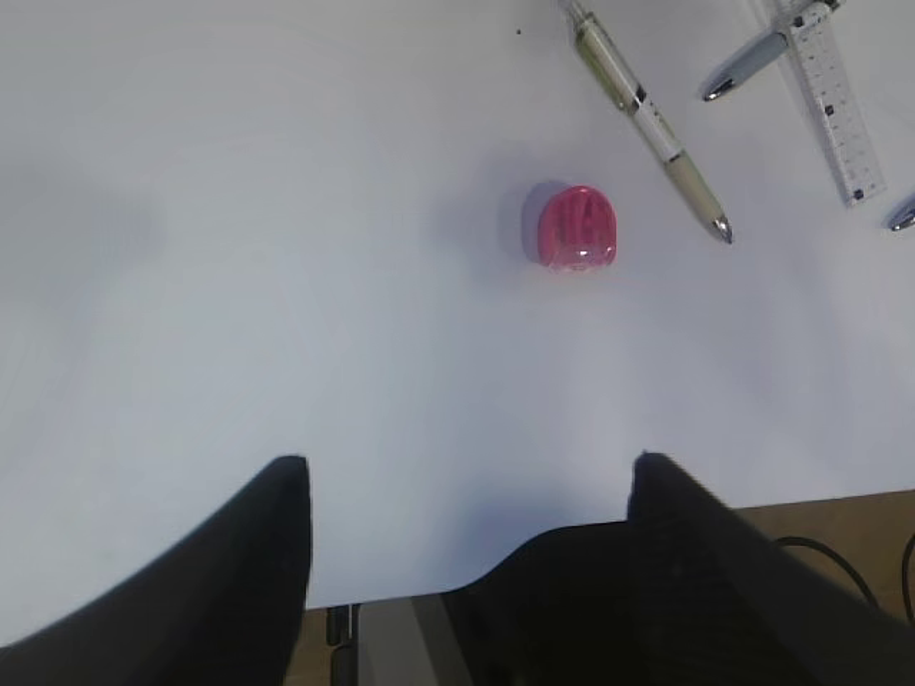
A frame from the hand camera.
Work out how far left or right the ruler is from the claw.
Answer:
Right: 7.8 inches
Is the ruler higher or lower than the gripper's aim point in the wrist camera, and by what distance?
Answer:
Up: 1.8 inches
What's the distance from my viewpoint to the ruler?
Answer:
Around 15.3 inches
